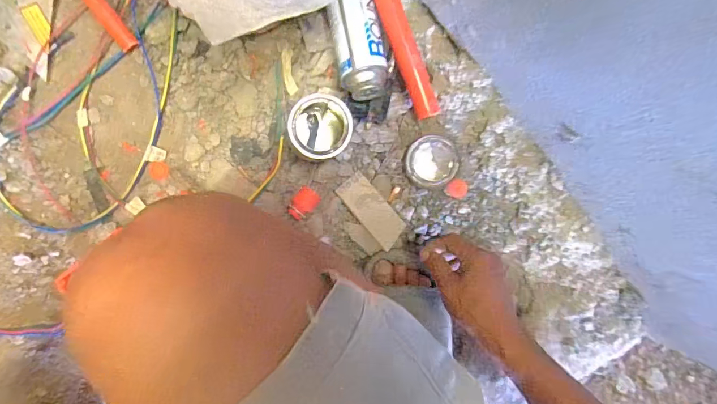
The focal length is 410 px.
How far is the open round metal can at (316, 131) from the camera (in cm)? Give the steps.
Opposite edges: (319, 93), (319, 161)
True size ≈ 9.6 cm
Size in pixels = 161 - 93 = 68 px
Depth = focal length · true size / size in pixels = 410 · 9.6 / 68 = 57.9 cm
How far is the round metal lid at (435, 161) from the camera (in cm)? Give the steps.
Opposite edges: (403, 161), (459, 161)
True size ≈ 8.4 cm
Size in pixels = 459 - 403 = 56 px
Depth = focal length · true size / size in pixels = 410 · 8.4 / 56 = 61.5 cm
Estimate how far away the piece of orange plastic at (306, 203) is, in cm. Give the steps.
Opposite edges: (314, 190), (292, 217)
True size ≈ 5.2 cm
Size in pixels = √((314 - 292)² + (217 - 190)²) = 35 px
Depth = focal length · true size / size in pixels = 410 · 5.2 / 35 = 60.9 cm
